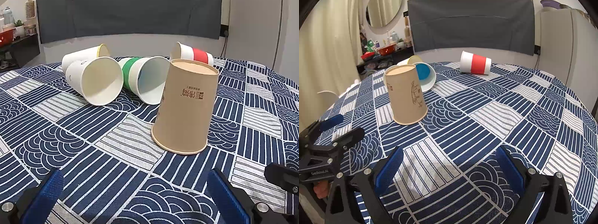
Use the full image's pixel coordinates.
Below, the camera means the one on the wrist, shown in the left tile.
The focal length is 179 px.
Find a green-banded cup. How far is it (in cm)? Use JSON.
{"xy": [145, 79], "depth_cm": 30.8}
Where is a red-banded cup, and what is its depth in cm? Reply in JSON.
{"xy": [193, 54], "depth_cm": 35.7}
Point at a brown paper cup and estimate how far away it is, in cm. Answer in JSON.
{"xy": [185, 108], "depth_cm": 16.2}
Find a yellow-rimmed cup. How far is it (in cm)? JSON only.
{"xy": [84, 56], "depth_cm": 32.4}
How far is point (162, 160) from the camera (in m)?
0.18
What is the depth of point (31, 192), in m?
0.08
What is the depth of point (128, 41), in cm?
98.7
